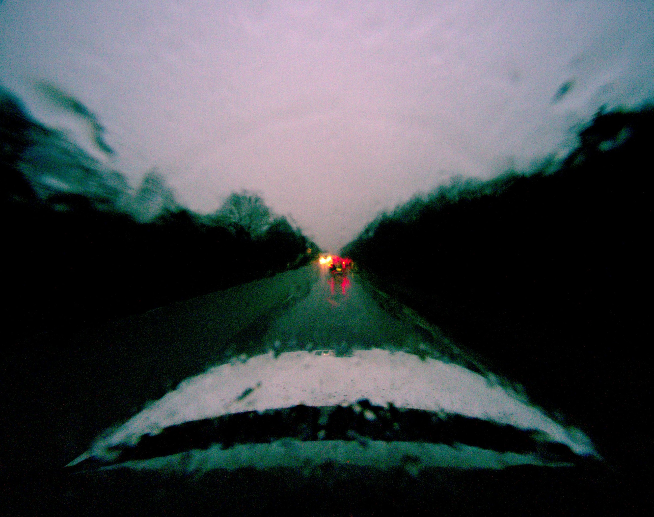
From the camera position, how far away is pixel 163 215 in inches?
594

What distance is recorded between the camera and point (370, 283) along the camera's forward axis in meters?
14.6

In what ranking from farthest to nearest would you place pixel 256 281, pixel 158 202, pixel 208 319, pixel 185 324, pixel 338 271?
pixel 338 271 → pixel 256 281 → pixel 158 202 → pixel 208 319 → pixel 185 324

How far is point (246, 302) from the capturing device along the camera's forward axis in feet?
29.6

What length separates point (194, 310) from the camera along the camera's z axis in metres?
7.71

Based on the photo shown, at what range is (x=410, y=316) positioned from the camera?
21.3 ft

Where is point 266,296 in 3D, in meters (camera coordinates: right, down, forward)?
(-2.69, 1.62, 10.11)

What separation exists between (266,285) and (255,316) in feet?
25.5

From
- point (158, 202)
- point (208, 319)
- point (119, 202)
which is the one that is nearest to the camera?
point (208, 319)

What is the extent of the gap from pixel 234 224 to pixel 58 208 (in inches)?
701

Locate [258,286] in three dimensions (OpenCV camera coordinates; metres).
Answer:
(-4.15, 1.63, 13.84)

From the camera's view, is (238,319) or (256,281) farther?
(256,281)

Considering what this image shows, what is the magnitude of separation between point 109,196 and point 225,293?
280 inches

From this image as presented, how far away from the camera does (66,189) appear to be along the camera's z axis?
10.3 metres

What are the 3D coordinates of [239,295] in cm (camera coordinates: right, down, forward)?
(-411, 167, 1088)

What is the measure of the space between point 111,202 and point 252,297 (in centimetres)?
881

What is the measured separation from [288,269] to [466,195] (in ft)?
81.0

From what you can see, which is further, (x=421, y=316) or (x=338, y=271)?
(x=338, y=271)

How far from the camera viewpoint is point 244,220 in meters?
34.8

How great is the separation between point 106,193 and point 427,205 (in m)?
25.3

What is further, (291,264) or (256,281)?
(291,264)

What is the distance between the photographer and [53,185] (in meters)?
10.5

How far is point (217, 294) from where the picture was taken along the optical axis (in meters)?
11.2
